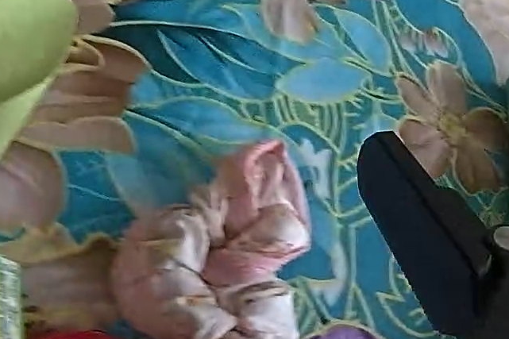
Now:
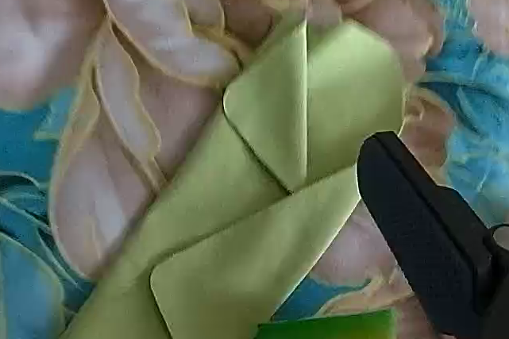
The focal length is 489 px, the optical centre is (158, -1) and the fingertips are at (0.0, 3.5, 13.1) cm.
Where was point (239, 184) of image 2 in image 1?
out of view
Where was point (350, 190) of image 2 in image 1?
out of view
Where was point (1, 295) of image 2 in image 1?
out of view
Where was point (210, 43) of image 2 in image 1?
out of view
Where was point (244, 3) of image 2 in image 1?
out of view
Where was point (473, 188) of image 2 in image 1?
[168, 136]
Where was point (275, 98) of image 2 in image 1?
out of view
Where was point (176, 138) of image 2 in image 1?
out of view
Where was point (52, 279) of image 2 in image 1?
out of view
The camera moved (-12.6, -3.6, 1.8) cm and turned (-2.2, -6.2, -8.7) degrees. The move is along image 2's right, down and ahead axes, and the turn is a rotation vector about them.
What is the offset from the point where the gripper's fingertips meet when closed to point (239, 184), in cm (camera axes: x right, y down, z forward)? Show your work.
Match in image 1: out of view, so can't triangulate
Depth ≈ 17.4 cm
Right of the camera ≈ 3.1 cm
Down from the camera ≈ 7.0 cm
From the fingertips = (right, down, depth) - fingertips = (3.1, 7.0, 17.4) - (0.0, 3.5, 13.1) = (3.1, 3.5, 4.3) cm
Between the fingers? no
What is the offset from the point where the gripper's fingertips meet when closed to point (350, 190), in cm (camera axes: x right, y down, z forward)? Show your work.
Match in image 1: out of view, so can't triangulate
Depth ≈ 16.9 cm
Right of the camera ≈ 7.5 cm
Down from the camera ≈ 7.4 cm
From the fingertips = (right, down, depth) - fingertips = (7.5, 7.4, 16.9) - (0.0, 3.5, 13.1) = (7.5, 3.9, 3.8) cm
Between the fingers? no
